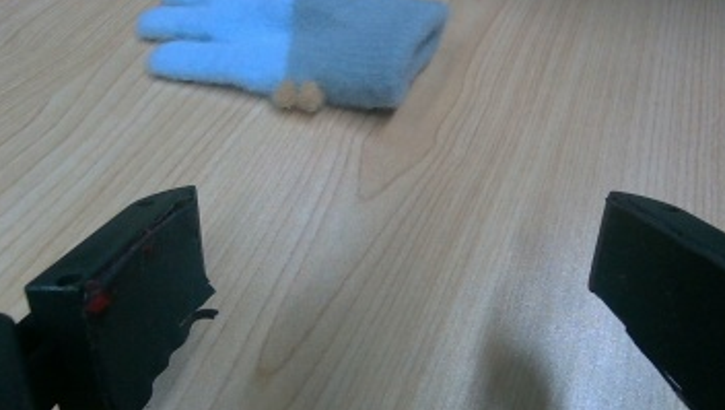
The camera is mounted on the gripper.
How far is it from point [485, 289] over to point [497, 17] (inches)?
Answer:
5.2 inches
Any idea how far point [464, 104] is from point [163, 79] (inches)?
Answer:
4.6 inches
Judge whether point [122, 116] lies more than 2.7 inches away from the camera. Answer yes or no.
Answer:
yes
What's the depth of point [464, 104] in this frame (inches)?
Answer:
6.5 inches
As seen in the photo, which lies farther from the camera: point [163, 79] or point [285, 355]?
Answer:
point [163, 79]
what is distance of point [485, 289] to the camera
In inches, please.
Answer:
4.8 inches
